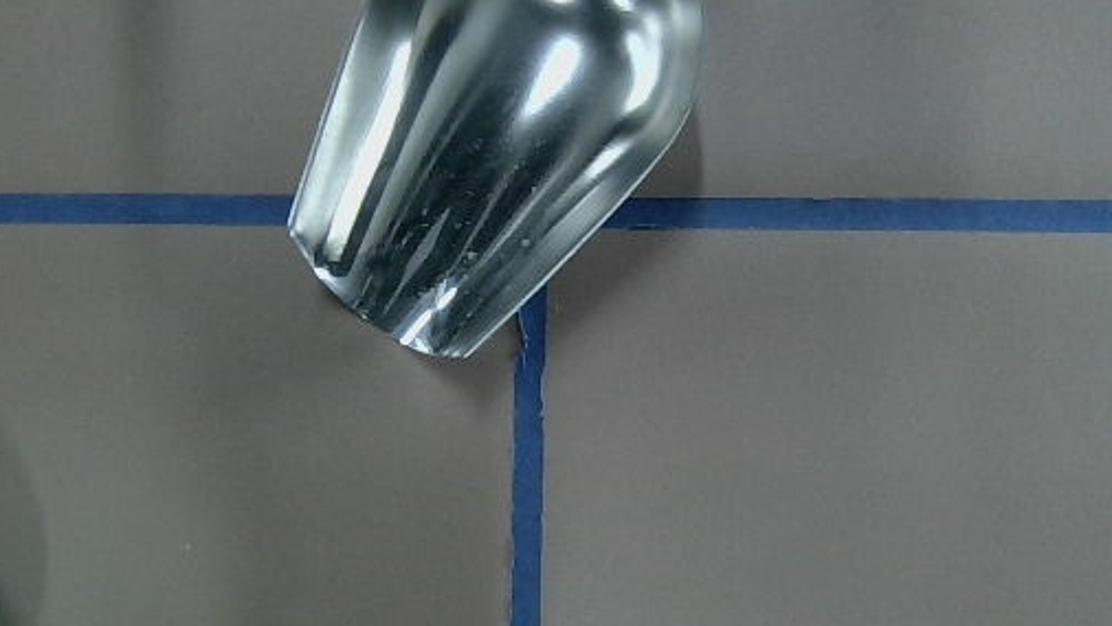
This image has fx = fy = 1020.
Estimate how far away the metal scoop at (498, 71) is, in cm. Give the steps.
Real span: about 9.6 cm
Edge pixels: (362, 17), (670, 140)
Span in the image = sqrt((670 - 362)^2 + (140 - 17)^2) = 332 px
Depth = focal length * real span / span in the image = 1020 * 9.6 / 332 = 29.5 cm
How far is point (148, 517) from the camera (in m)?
0.338
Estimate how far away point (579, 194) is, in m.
0.300
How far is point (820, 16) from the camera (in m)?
0.317
